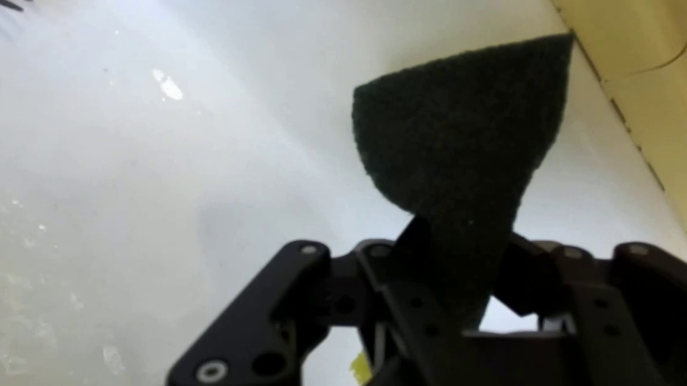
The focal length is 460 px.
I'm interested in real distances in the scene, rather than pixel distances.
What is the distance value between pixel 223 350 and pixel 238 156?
0.190m

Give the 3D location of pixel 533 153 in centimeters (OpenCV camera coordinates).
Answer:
(4.8, -1.0, 11.3)

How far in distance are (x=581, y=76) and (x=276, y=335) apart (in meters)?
0.168

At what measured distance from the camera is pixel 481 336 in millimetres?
87

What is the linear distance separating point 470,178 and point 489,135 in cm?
1.2

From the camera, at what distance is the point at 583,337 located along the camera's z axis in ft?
0.279

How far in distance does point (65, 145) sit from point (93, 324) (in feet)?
0.296

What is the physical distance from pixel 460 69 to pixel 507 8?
0.090 metres

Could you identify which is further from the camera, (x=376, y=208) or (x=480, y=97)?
(x=376, y=208)

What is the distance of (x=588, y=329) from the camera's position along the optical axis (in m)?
0.087

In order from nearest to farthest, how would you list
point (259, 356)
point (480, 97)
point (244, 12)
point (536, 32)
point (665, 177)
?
point (259, 356) → point (480, 97) → point (536, 32) → point (665, 177) → point (244, 12)

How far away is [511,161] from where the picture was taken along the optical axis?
0.114m

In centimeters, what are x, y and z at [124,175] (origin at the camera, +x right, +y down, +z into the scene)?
(-11.3, -0.9, 24.1)

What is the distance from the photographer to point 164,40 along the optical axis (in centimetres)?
25.0

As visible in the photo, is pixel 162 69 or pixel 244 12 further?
pixel 244 12

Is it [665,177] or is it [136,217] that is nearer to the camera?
[665,177]

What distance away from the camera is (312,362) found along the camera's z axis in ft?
0.328

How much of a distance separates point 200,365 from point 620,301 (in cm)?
8.6

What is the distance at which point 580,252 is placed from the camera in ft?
0.409

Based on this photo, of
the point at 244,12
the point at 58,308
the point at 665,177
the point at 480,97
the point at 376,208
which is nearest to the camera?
the point at 480,97

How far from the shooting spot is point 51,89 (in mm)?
226

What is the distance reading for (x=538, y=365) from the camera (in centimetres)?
8.7

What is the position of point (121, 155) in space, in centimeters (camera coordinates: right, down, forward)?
(-11.5, -2.0, 24.0)
